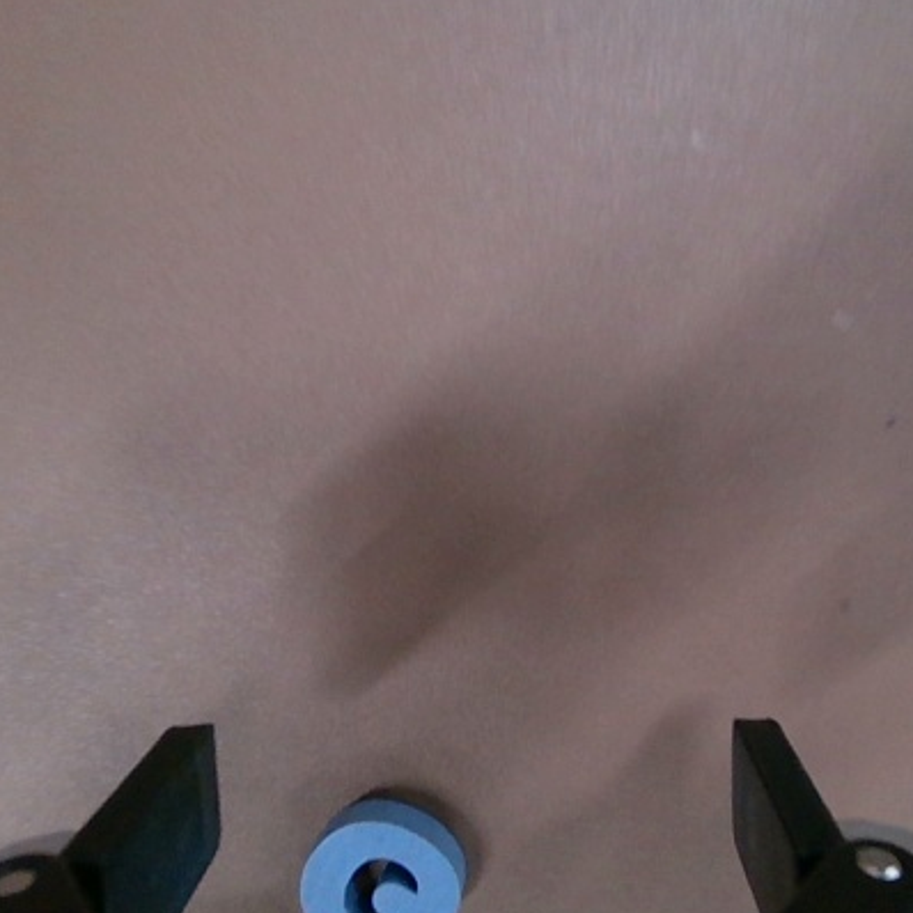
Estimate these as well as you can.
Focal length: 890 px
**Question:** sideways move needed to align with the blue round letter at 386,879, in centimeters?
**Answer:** Approximately 1.9 cm to the left.

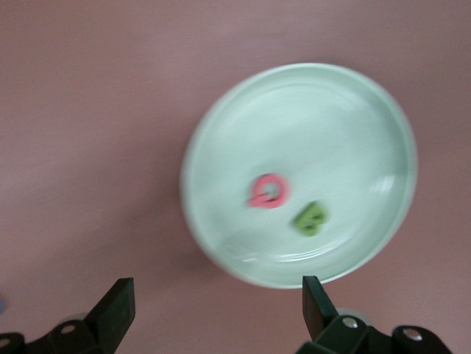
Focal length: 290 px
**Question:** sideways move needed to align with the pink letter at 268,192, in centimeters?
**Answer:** Approximately 4.0 cm to the right.

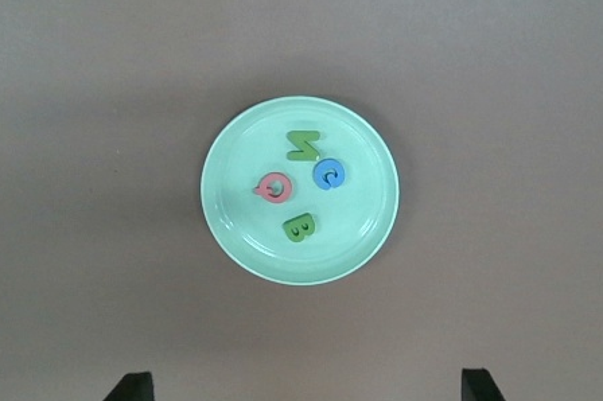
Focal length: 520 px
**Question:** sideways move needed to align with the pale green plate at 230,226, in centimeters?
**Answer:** Approximately 10.2 cm to the left.

